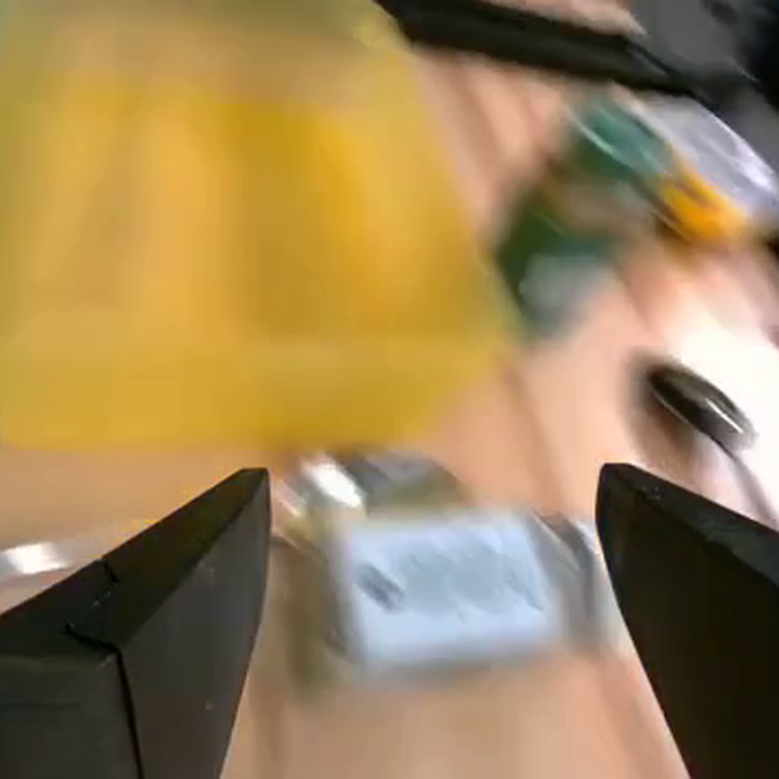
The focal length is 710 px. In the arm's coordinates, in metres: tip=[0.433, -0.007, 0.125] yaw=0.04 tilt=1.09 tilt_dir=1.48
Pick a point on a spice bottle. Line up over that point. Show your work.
Spice bottle: pixel (451, 585)
Spot straight below the gripper: (306, 743)
Gap right in the picture ≈ 0.034 m
Gap up in the picture ≈ 0.036 m
Picture right, in the arm's axes = (cos(yaw), sin(yaw)) = (cos(0.04), sin(0.04)) = (0.999, 0.040)
Picture up, in the arm's axes = (-sin(yaw), cos(yaw)) = (-0.040, 0.999)
Move = gap right · picture right + gap up · picture up = 0.034 · (0.999, 0.040) + 0.036 · (-0.040, 0.999) = (0.033, 0.037) m
New position = tip + move = (0.433, -0.007) + (0.033, 0.037) = (0.466, 0.030) m
Length of the move = √(0.033² + 0.037²) = 0.050 m
Lined up to begin with (within 0.02 m)? 0.050 ≥ 0.02, so no
